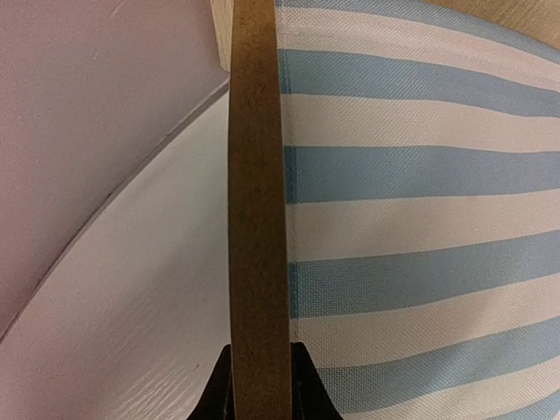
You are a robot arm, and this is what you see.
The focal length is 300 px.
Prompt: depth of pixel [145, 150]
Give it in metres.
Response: 0.207 m

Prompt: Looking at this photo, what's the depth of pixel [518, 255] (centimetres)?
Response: 16.4 cm

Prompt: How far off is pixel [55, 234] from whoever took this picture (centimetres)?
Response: 18.1 cm

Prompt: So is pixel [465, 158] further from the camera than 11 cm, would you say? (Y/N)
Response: Y

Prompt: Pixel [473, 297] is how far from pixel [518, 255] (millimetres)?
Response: 52 mm

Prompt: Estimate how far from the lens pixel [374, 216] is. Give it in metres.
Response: 0.176 m

